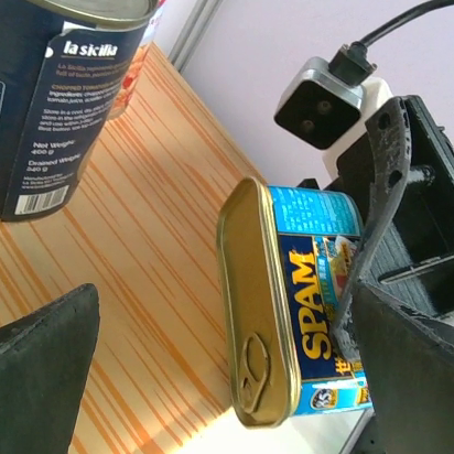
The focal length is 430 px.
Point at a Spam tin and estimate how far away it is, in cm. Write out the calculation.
Position in the image: (287, 240)
Edges: (286, 187), (299, 413)
Size in pixels = sqrt((299 - 286)^2 + (413 - 187)^2) = 226 px
Physical size: about 9.2 cm
Distance = focal length * physical size / size in pixels = 430 * 9.2 / 226 = 17.5 cm
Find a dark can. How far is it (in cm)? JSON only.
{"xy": [24, 57], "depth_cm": 13.4}
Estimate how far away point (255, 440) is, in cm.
53.9
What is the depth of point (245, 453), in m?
0.522
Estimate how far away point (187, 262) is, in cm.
22.9
